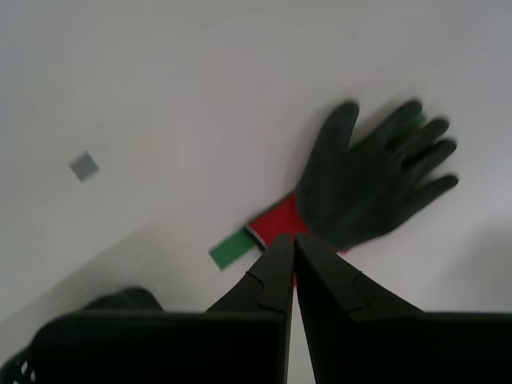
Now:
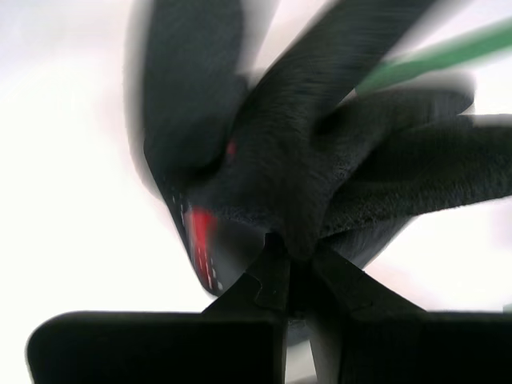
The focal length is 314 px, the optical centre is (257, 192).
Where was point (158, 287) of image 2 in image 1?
out of view
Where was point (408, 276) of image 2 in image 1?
out of view
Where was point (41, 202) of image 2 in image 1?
out of view
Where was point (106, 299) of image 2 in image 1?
out of view
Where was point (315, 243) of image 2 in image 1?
on the gripper
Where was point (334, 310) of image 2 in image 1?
on the gripper
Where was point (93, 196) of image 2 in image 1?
out of view
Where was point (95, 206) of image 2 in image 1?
out of view
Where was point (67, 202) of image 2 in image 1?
out of view
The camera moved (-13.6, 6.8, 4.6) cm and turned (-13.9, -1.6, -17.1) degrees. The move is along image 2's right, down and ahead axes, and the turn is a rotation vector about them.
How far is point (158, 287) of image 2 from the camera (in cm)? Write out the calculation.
Same point in image 1: out of view, so can't triangulate
Depth ≈ 34.4 cm
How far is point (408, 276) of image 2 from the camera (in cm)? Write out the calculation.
Same point in image 1: out of view, so can't triangulate
Depth ≈ 34.7 cm
